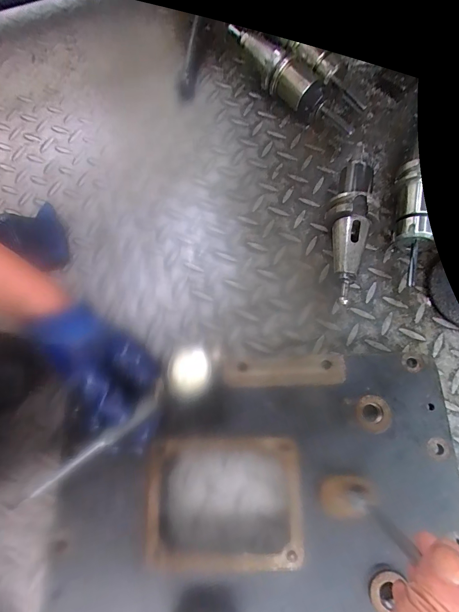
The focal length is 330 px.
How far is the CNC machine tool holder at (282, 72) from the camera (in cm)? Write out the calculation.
Edge pixels: (234, 37), (350, 125)
Physical size ≈ 20.6 cm
Size in the image = √((350 - 234)² + (125 - 37)²) = 146 px
Distance = focal length × physical size / size in the image = 330 × 20.6 / 146 = 46.6 cm
